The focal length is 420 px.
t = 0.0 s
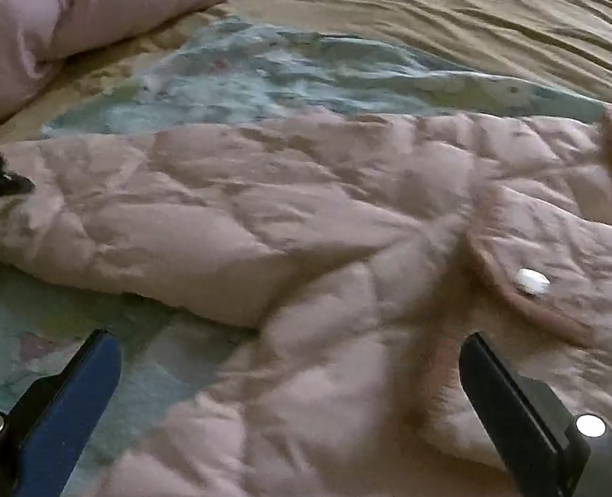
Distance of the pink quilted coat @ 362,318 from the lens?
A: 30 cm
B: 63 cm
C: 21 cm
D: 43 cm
C
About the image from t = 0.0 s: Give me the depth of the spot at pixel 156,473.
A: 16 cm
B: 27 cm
A
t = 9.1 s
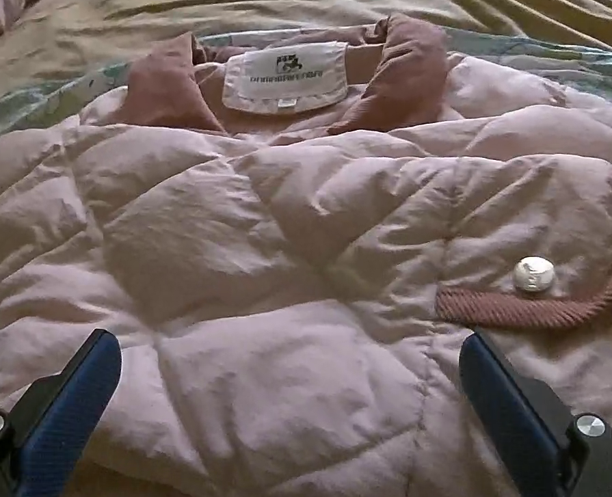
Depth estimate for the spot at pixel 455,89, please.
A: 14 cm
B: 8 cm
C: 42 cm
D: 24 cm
D
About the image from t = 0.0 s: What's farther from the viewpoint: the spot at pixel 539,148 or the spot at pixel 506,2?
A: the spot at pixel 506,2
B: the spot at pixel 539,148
A
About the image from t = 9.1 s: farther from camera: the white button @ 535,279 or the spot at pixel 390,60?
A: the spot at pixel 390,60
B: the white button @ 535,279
A
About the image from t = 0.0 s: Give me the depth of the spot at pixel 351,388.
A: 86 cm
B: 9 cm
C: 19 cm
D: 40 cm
C
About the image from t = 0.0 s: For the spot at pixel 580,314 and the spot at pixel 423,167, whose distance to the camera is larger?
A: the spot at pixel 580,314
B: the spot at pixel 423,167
B
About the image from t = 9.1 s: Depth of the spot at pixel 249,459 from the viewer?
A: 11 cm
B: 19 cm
A
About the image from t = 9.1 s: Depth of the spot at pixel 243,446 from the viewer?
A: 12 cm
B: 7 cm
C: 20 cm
A
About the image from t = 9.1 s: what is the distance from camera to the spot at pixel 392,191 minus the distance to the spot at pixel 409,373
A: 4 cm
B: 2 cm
A
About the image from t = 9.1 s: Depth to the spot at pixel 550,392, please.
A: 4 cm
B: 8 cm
B
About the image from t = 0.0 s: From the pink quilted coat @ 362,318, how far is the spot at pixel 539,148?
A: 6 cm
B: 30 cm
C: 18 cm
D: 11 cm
C
